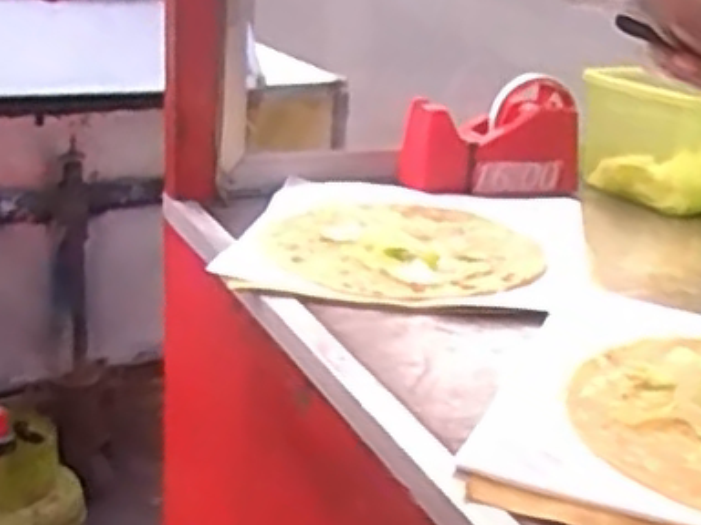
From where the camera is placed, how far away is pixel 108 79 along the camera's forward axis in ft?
6.220

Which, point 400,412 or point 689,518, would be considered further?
point 400,412

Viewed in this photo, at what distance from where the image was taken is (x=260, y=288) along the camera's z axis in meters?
0.679

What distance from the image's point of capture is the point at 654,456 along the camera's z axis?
19.45 inches

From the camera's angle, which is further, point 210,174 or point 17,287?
point 17,287

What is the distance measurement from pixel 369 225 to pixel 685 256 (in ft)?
0.853

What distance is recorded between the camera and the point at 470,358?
0.617m

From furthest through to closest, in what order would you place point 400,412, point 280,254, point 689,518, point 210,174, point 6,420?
point 6,420 → point 210,174 → point 280,254 → point 400,412 → point 689,518

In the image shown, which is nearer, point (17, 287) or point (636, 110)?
point (636, 110)

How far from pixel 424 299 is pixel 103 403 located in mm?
1627

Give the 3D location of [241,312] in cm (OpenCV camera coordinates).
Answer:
(-7.2, 3.4, 71.0)

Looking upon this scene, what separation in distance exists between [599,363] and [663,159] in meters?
0.436

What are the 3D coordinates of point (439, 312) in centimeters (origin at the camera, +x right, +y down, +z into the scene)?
(5.7, 3.2, 67.2)

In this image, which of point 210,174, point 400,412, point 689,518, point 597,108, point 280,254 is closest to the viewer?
point 689,518

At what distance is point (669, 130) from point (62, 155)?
51.18 inches

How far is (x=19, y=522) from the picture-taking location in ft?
6.266

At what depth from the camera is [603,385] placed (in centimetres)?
57.0

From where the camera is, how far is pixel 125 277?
2111mm

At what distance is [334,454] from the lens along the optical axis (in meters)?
0.579

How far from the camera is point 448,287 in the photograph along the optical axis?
69.7cm

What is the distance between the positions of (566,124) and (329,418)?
46.1cm

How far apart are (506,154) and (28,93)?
3.859 feet

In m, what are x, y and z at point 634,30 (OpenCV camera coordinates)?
(0.099, -0.081, 0.365)
